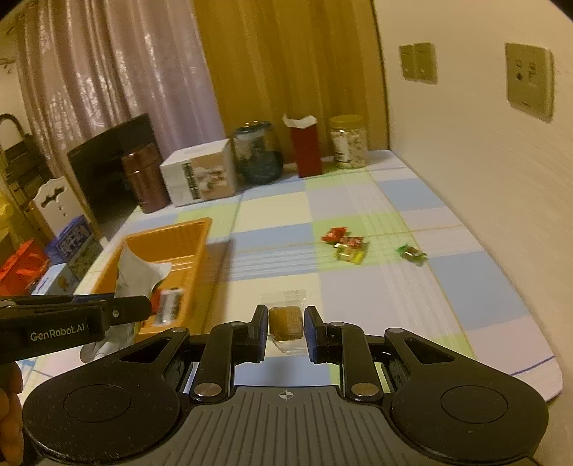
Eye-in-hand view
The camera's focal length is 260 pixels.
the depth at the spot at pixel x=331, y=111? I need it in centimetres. About 72.6 centimetres.
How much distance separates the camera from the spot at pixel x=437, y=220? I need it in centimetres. I'd estimate 46.0 centimetres.
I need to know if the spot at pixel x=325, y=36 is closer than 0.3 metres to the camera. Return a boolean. false
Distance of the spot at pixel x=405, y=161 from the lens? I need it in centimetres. Maybe 68.7 centimetres.
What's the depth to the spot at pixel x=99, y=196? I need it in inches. The camera is 37.2 inches from the spot at pixel x=99, y=196.
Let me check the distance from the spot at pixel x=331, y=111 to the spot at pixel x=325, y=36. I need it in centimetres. Somewhere around 24.0 centimetres.
